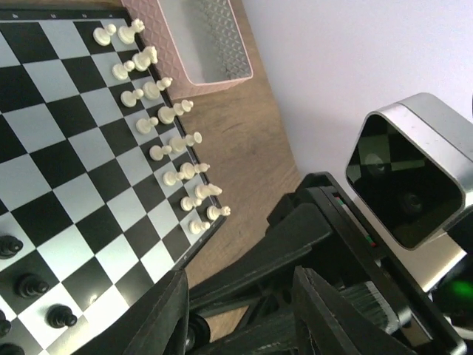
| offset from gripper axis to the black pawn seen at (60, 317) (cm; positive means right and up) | -12.8, -10.3 |
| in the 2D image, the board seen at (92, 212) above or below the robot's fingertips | above |
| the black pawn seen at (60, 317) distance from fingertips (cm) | 18.0 |
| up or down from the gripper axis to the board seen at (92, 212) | down |
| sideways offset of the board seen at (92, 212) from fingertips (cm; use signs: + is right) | -12.6 |
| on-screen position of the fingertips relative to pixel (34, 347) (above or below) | above |
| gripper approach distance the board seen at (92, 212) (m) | 0.140 |
